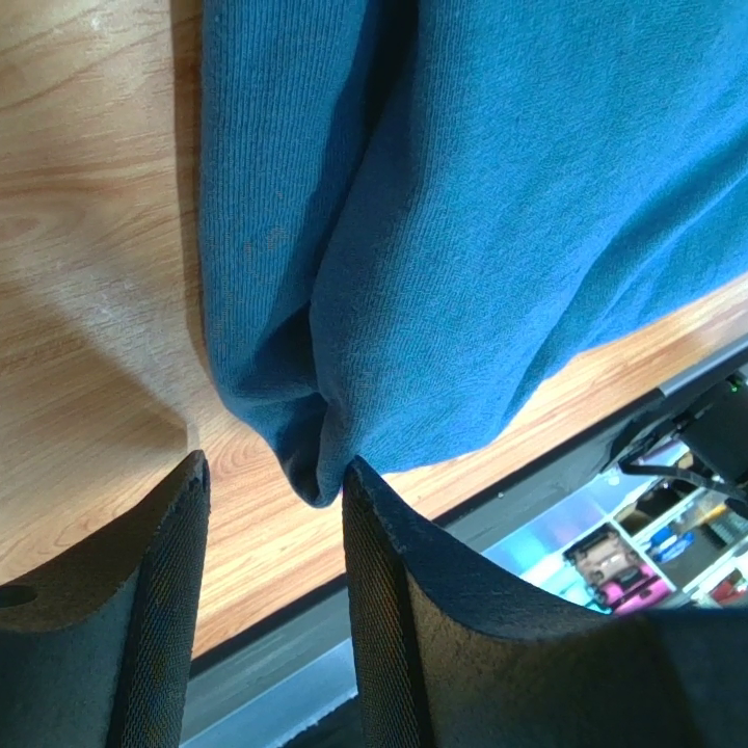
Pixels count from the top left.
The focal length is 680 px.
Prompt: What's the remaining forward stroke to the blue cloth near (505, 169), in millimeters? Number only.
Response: 22

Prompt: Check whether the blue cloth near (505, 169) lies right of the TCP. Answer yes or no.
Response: yes

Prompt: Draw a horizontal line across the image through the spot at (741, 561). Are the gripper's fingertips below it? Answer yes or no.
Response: no

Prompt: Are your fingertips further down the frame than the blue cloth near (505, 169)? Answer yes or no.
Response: yes

